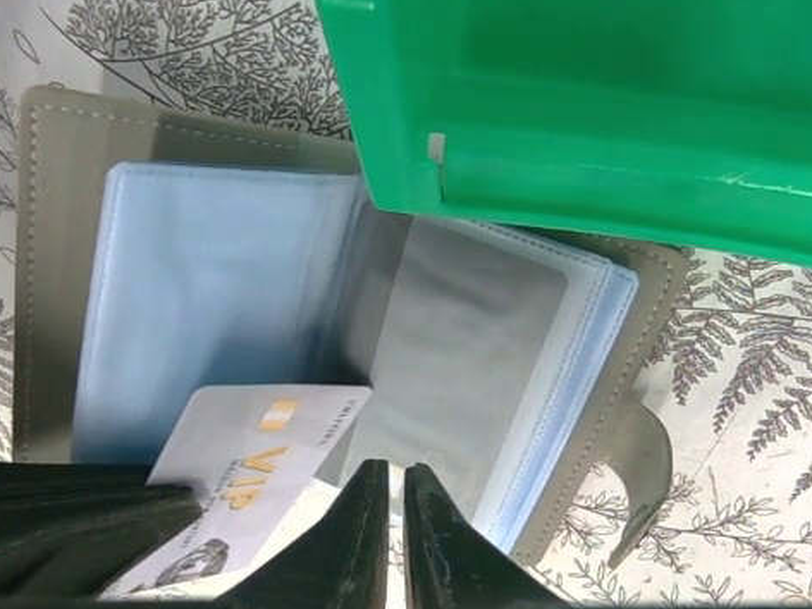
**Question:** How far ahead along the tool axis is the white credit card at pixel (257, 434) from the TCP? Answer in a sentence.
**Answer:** In the gripper's forward direction, the gap from the tips to the white credit card at pixel (257, 434) measures 31 millimetres.

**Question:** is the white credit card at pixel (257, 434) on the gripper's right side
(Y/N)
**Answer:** N.

